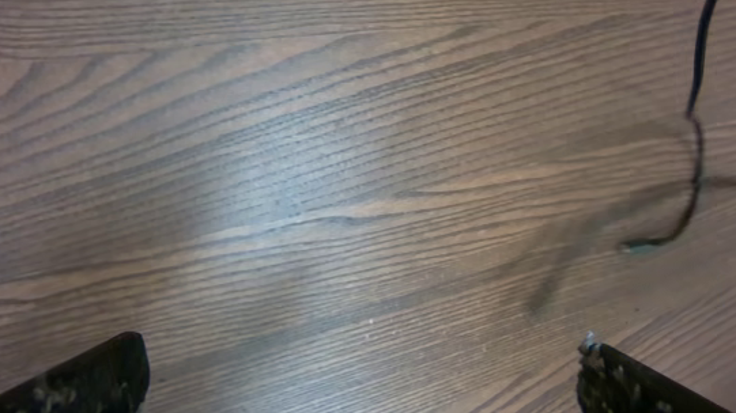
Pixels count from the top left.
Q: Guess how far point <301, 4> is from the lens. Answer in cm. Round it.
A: 31 cm.
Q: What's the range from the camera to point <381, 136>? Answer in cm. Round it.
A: 33 cm.
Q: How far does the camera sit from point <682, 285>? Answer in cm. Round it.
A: 42 cm.
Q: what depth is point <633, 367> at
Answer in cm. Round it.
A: 8 cm.
